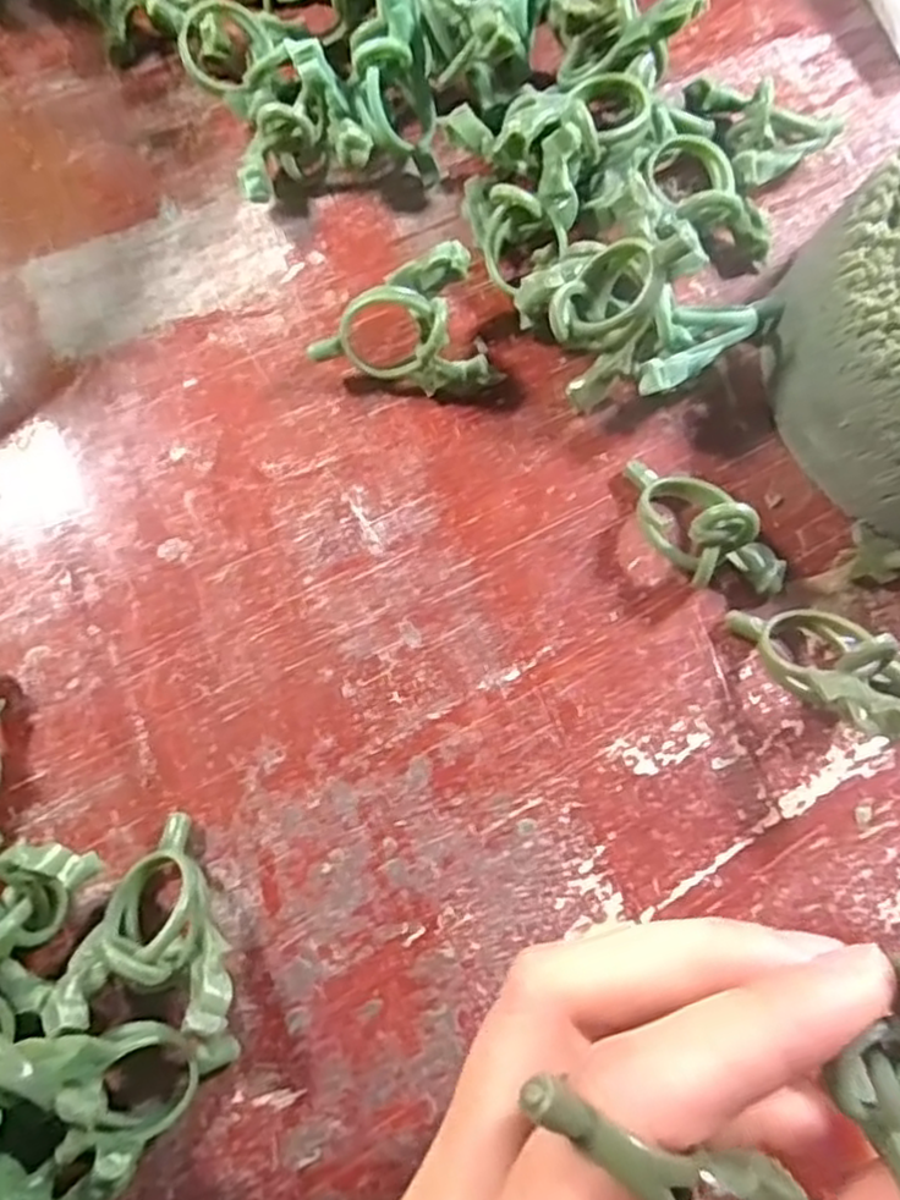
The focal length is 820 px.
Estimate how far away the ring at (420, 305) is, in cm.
21.4
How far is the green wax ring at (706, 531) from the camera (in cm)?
20.0
